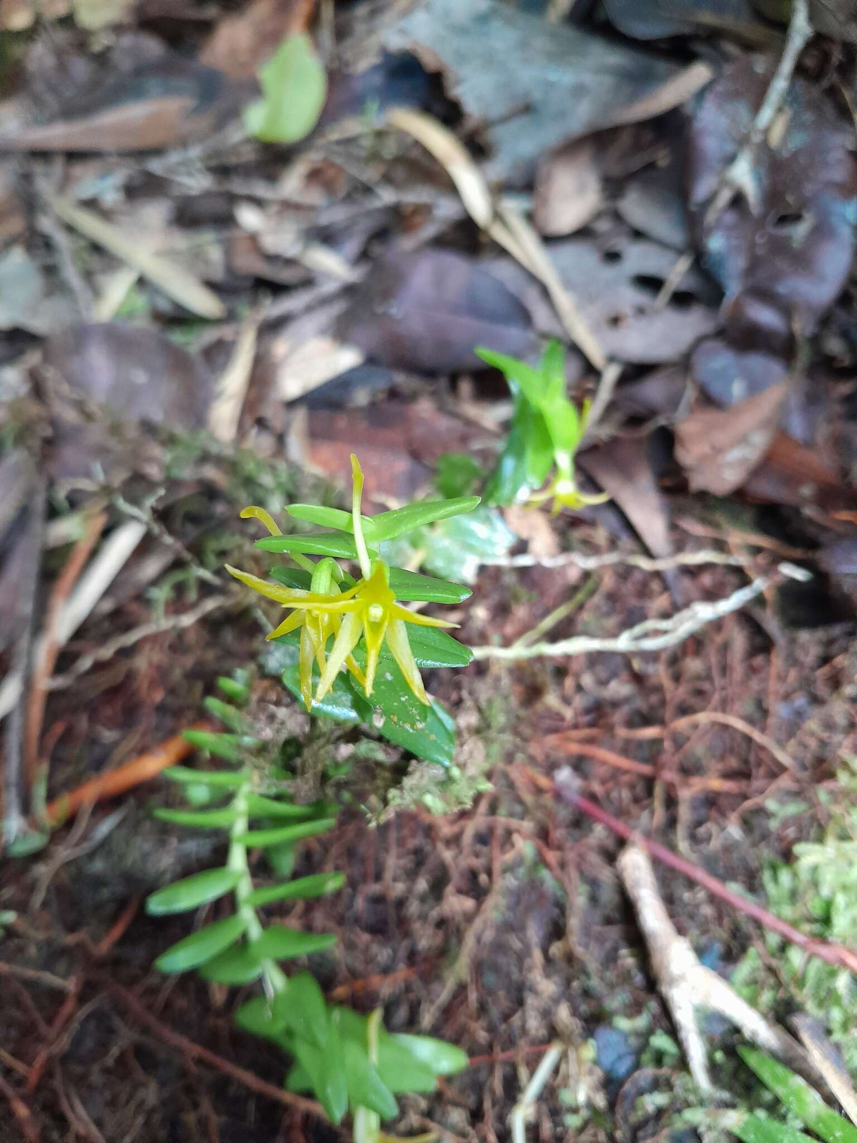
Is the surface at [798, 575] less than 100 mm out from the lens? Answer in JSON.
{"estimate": false}
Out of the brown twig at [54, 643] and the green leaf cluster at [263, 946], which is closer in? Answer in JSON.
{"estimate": "green leaf cluster"}
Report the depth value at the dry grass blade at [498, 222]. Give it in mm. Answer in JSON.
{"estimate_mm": 255}
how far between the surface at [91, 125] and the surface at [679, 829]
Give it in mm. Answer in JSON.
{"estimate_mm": 268}
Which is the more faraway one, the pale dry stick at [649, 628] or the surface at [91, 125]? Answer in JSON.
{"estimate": "surface at [91, 125]"}
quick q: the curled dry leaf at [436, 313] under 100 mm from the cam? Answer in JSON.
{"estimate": false}
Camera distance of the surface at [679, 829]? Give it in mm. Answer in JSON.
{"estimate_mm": 205}
